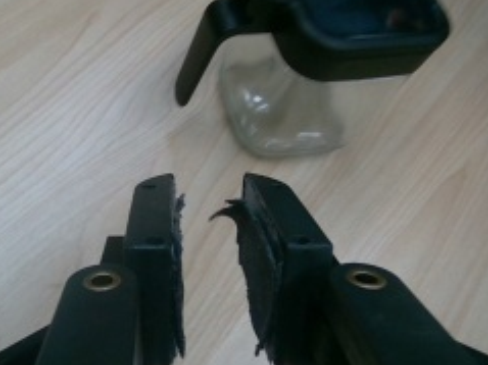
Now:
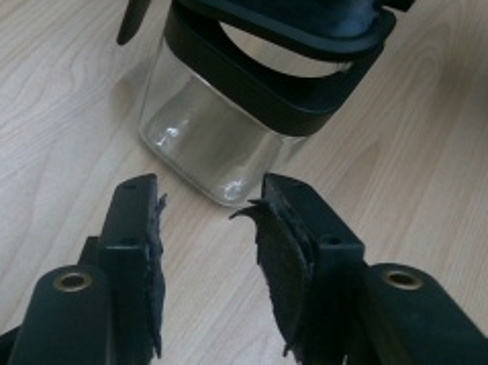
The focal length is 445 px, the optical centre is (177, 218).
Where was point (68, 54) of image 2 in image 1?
[167, 78]
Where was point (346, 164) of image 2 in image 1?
[430, 188]
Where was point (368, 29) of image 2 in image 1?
moved
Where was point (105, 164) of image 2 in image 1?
[199, 182]
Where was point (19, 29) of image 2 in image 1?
[124, 55]
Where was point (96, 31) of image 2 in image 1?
hidden
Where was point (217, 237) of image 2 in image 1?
hidden
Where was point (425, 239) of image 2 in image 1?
out of view
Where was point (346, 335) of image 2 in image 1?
on the gripper
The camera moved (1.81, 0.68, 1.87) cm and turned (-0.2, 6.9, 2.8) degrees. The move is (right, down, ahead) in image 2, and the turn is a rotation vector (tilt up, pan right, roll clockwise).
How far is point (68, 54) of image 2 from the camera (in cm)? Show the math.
Same point in image 1: (167, 78)
Lens distortion: small
With the camera's turn undone = (167, 78) rotated by (0.2, -6.9, -2.8) degrees = (106, 77)
Shift in x = 106 − 68 = 38 px
Pixels from centre = 106 − 177 = -71 px
Depth = (focal length × move right − pixels from centre × move ahead) ÷ shift = (445 × 1.81 − (-71) × 1.87) ÷ 38 = (805.45 − (-132.77)) ÷ 38 = 938.22 ÷ 38 = 24.7 cm
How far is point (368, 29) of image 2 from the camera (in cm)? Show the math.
Same point in image 1: it moved, so can't triangulate
Depth ≈ 15.4 cm
